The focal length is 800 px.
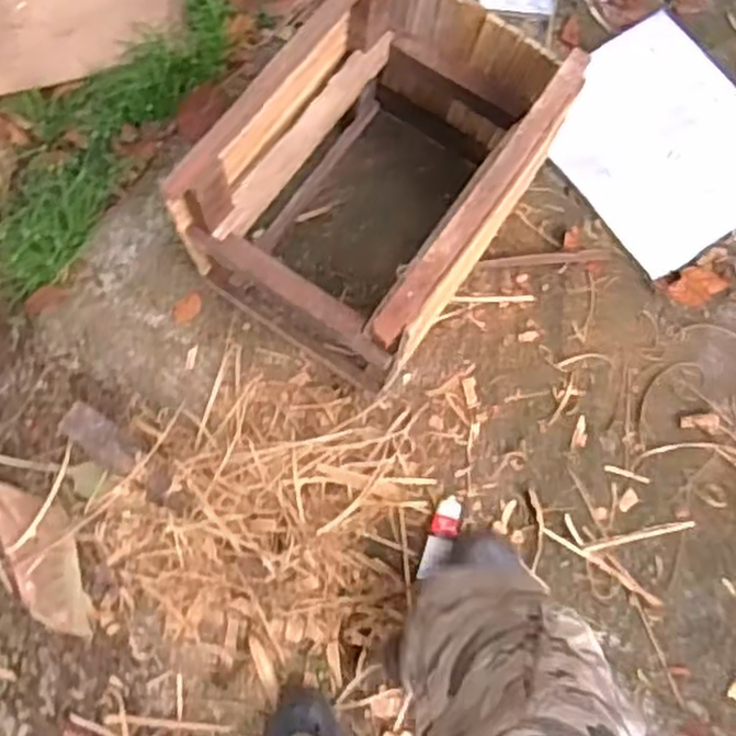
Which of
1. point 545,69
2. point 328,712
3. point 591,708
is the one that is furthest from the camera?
point 328,712

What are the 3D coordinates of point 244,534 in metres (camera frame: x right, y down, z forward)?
(-0.203, 0.269, 1.336)

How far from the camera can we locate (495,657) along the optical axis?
75.3 cm

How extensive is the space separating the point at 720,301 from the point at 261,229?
2.813 feet

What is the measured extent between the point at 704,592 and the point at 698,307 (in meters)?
0.496

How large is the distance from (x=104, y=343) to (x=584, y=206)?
3.062 feet

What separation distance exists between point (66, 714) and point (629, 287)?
1.206 meters

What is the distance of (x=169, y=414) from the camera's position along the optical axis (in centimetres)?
142.1

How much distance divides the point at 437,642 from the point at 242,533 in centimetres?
55.7

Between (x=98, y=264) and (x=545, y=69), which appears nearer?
(x=545, y=69)

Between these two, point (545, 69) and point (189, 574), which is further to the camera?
point (189, 574)

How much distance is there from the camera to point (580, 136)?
59.66 inches

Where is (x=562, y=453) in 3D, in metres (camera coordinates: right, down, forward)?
(0.337, 0.145, 1.408)

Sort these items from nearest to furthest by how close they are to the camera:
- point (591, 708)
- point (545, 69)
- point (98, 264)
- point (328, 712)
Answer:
point (591, 708) → point (545, 69) → point (328, 712) → point (98, 264)

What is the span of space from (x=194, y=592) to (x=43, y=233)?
692 mm

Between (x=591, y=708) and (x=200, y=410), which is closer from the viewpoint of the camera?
(x=591, y=708)

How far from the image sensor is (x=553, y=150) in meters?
1.513

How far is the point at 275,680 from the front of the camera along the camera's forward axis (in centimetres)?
134.9

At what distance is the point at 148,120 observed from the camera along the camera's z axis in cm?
149.9

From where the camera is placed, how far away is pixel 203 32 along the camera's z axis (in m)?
1.516

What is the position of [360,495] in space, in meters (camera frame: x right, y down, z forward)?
(-0.014, 0.210, 1.369)

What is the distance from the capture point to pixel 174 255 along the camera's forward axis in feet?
4.727

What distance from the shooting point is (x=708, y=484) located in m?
1.395
